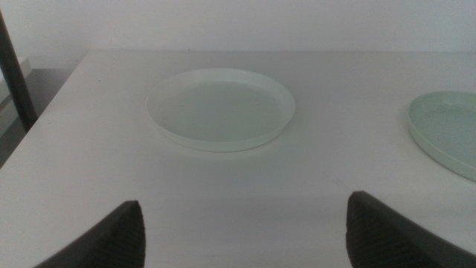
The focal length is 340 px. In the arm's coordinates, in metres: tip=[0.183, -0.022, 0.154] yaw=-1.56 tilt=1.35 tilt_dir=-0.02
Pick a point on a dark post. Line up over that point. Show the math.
Dark post: pixel (9, 62)
Where the gripper would land: below the image
Offset right in the image: about -0.242 m
Offset up in the image: about 0.266 m
Image right, in the arm's axes = (cos(yaw), sin(yaw)) = (cos(-1.56), sin(-1.56)) = (0.011, -1.000)
Image up, in the arm's axes = (-sin(yaw), cos(yaw)) = (1.000, 0.011)
Move = offset right * image right + offset up * image up = -0.242 * (0.011, -1.000) + 0.266 * (1.000, 0.011) = (0.263, 0.245) m
Goal = tip + move = (0.183, -0.022) + (0.263, 0.245) = (0.446, 0.223) m
Length of the move = sqrt(0.263^2 + 0.245^2) = 0.359 m
Lined up before the move (within 0.02 m)? 0.359 >= 0.02, so no
